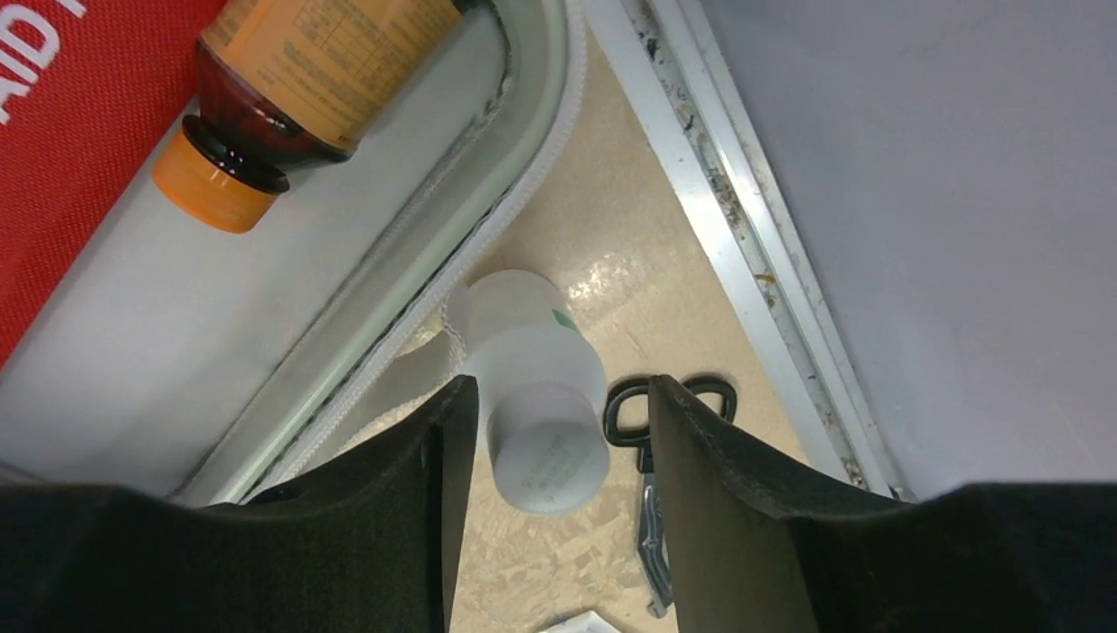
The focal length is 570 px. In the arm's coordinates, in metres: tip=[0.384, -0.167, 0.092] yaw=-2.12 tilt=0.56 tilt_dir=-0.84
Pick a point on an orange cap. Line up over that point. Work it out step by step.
Orange cap: at (227, 203)
Going straight down, the gripper lands at: (563, 384)
Gap right in the picture ≈ -0.085 m
Gap up in the picture ≈ 0.045 m
Picture right, in the arm's axes = (cos(yaw), sin(yaw)) = (cos(-2.12), sin(-2.12)) = (-0.522, -0.853)
Picture up, in the arm's axes = (-sin(yaw), cos(yaw)) = (0.853, -0.522)
Move = gap right × picture right + gap up × picture up = -0.085 × (-0.522, -0.853) + 0.045 × (0.853, -0.522) = (0.083, 0.049) m
Target = tip + move = (0.384, -0.167) + (0.083, 0.049) = (0.467, -0.118) m
Length of the move = √(0.083² + 0.049²) = 0.096 m
Lined up before moving (within 0.02 m)? 0.096 ≥ 0.02, so no
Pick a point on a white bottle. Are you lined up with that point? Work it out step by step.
White bottle: at (532, 361)
Going straight down, the gripper lands at: (563, 384)
Gap right in the picture ≈ -0.007 m
Gap up in the picture ≈ 0.004 m
Picture right, in the arm's axes = (cos(yaw), sin(yaw)) = (cos(-2.12), sin(-2.12)) = (-0.522, -0.853)
Picture up, in the arm's axes = (-sin(yaw), cos(yaw)) = (0.853, -0.522)
Move = gap right × picture right + gap up × picture up = -0.007 × (-0.522, -0.853) + 0.004 × (0.853, -0.522) = (0.007, 0.004) m
Target = tip + move = (0.384, -0.167) + (0.007, 0.004) = (0.391, -0.163) m
Length of the move = √(0.007² + 0.004²) = 0.008 m
Lined up (within 0.02 m)? 0.008 < 0.02, so yes
